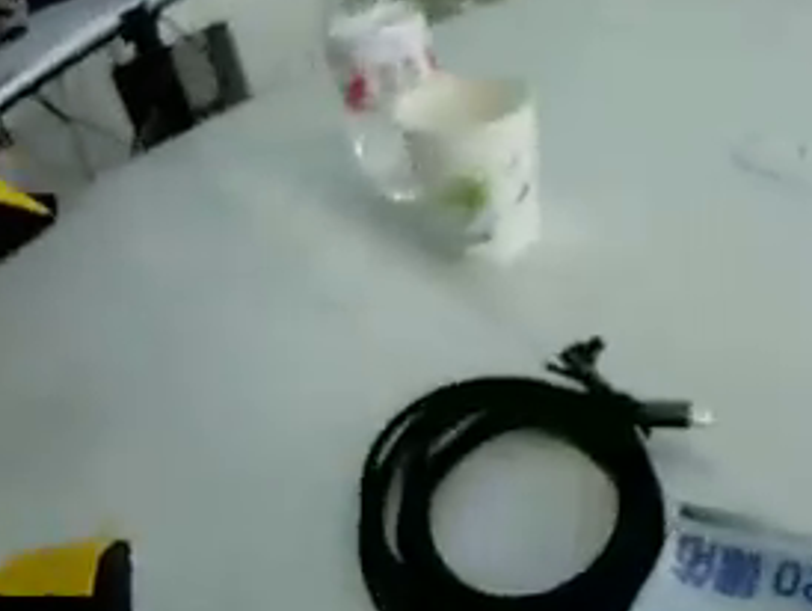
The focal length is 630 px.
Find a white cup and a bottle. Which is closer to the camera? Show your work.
White cup: pixel (466, 182), depth ≈ 29.1 cm
Bottle: pixel (380, 57), depth ≈ 32.6 cm
Comparison: 29.1 < 32.6
Closer to the camera: white cup
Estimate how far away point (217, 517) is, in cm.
22.3
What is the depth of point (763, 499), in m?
0.19
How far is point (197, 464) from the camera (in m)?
0.25
